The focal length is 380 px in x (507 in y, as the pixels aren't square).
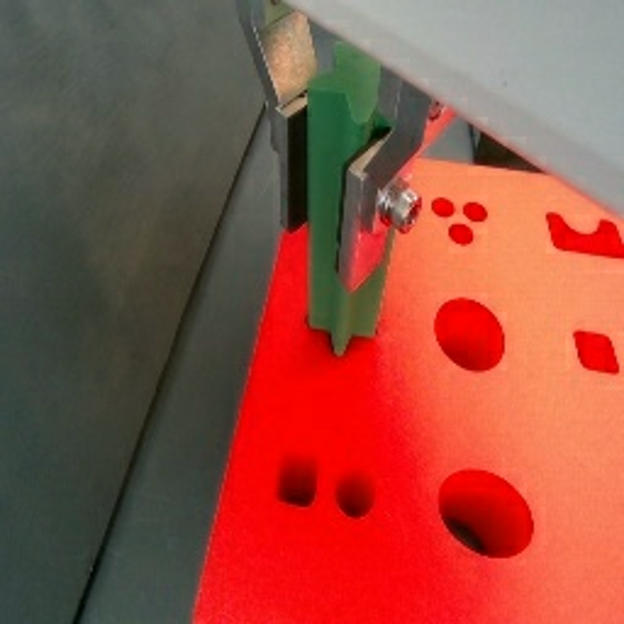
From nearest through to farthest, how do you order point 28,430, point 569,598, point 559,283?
point 569,598
point 28,430
point 559,283

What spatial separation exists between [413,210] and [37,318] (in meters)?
0.19

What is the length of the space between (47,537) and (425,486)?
6.94 inches

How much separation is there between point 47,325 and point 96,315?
0.03 metres

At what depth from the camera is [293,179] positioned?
13.1 cm

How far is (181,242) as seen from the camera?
0.905 ft

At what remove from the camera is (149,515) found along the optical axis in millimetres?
208

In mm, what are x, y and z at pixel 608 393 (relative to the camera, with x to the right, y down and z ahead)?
(144, 28, 179)

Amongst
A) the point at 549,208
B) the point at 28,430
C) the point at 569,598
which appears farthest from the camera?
the point at 549,208

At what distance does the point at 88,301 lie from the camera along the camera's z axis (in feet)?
0.71

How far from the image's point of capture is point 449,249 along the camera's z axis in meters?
0.23

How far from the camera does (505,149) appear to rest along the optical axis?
13.34 inches

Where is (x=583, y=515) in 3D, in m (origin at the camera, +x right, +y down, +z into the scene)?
(0.116, 0.062, 0.157)

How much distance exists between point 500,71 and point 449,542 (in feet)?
0.45

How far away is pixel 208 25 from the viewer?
0.35m

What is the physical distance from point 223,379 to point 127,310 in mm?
66

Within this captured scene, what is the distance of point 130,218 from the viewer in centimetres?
24.9

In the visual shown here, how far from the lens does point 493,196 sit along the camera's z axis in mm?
249

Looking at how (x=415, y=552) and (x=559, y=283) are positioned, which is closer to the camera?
(x=415, y=552)

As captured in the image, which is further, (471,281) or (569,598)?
(471,281)

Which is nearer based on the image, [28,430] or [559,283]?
[28,430]

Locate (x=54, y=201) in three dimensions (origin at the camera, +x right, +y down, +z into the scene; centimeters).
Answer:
(-14.3, -4.9, 21.6)

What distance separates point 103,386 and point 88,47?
0.567ft
